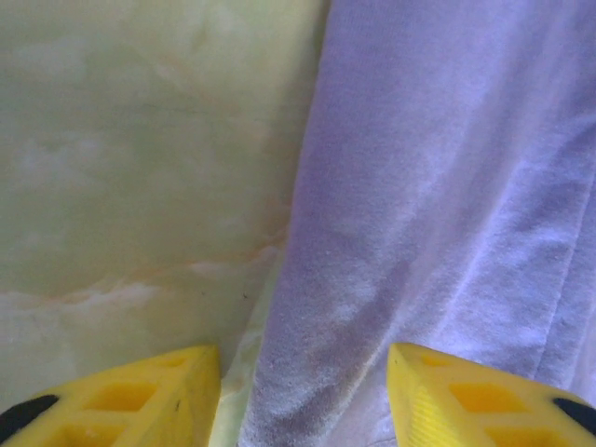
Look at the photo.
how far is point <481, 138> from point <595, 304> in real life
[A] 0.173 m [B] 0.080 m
[B] 0.080 m
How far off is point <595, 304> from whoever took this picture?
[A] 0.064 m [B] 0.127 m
[B] 0.127 m
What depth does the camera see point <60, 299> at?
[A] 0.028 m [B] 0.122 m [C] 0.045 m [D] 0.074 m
[D] 0.074 m
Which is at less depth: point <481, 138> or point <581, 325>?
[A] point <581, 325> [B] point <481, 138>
[B] point <481, 138>
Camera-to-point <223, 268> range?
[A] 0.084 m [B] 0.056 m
[A] 0.084 m
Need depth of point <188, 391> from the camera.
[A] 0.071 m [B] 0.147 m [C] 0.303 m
[A] 0.071 m
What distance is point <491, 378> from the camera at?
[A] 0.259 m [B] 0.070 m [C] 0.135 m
[B] 0.070 m
